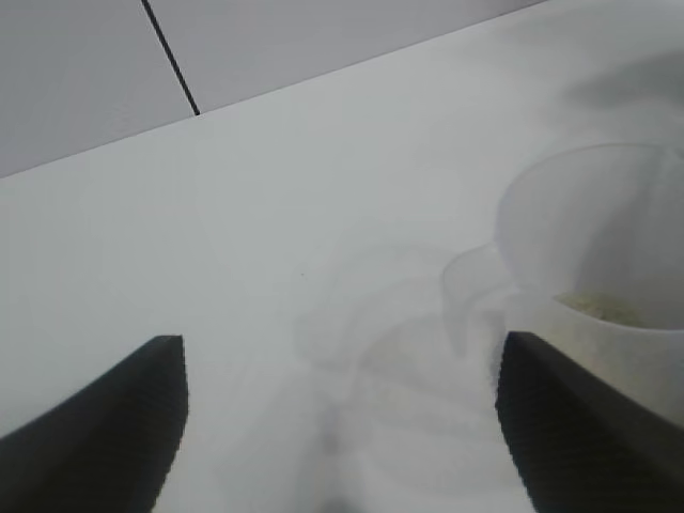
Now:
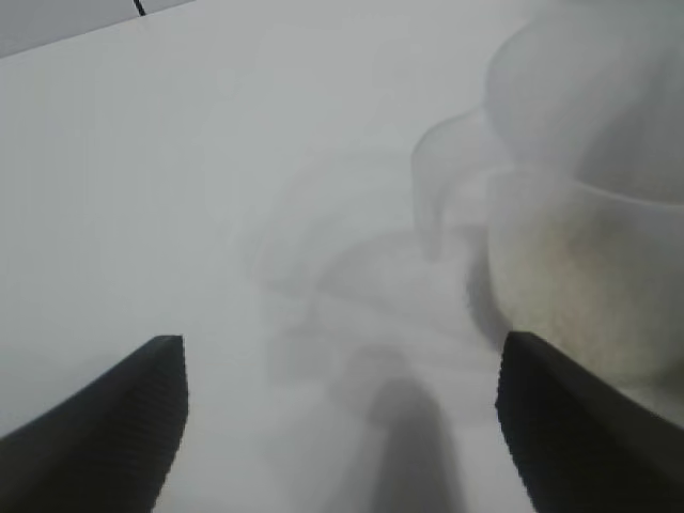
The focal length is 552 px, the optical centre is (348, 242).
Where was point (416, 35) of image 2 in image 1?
[438, 131]
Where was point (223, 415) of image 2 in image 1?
[285, 480]
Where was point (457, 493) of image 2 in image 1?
out of view
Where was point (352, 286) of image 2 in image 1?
[390, 364]
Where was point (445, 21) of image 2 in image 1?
[463, 118]
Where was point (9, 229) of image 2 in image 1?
[93, 312]
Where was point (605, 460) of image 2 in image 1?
on the gripper
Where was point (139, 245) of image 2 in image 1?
[205, 326]
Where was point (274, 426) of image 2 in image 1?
[328, 490]
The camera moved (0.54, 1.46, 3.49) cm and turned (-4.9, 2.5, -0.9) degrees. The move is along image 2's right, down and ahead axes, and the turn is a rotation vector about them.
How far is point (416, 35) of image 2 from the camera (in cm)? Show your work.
Same point in image 1: (438, 131)
Lens distortion: small
Without the rotation = (438, 131) rotated by (4.9, -2.5, 0.9) degrees = (417, 83)
Disparity in y = 83 - 35 = 48 px
Pixels from centre = 83 - 242 = -159 px
Depth = (focal length * move down - pixels from centre * move ahead) / disparity = (552 * 1.46 - (-159) * 3.49) / 48 = (805.92 - (-554.91)) / 48 = 1360.83 / 48 = 28.4 cm
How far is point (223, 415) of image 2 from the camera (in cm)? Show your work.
Same point in image 1: (285, 480)
Lens distortion: small
Without the rotation = (285, 480) rotated by (4.9, -2.5, 0.9) degrees = (260, 426)
Disparity in x = 260 - 223 = 37 px
Pixels from centre = 260 - 348 = -88 px
Depth = (focal length * move right - pixels from centre * move ahead) / disparity = (552 * 0.54 - (-88) * 3.49) / 37 = (298.08 - (-307.12)) / 37 = 605.2 / 37 = 16.4 cm
